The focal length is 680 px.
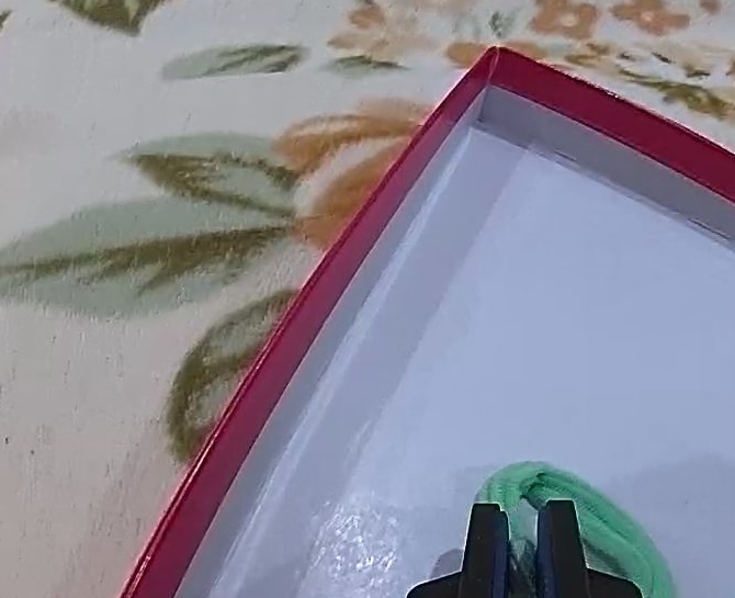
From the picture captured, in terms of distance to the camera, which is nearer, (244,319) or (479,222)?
(244,319)

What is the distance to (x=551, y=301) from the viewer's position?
174 millimetres

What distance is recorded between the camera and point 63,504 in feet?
0.435

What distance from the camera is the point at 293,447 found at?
0.143m

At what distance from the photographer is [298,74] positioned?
0.760ft

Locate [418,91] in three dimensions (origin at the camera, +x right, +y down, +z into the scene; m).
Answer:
(0.015, -0.071, 0.226)

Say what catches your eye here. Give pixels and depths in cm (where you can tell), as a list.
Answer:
- blanket (72,369): 15.0 cm
- green hair tie (615,533)

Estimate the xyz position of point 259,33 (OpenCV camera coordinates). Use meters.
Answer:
(-0.046, -0.102, 0.249)

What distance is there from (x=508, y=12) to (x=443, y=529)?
220mm

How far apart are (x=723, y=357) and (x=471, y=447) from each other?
0.080m

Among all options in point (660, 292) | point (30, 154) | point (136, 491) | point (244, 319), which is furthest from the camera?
point (30, 154)

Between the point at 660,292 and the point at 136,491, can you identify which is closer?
the point at 136,491

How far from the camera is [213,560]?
0.408 feet

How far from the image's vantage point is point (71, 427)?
5.60 inches

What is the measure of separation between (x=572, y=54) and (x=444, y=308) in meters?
0.149

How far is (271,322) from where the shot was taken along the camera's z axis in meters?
0.159

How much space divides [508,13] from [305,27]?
0.086 m

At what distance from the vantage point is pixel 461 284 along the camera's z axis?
0.174 metres
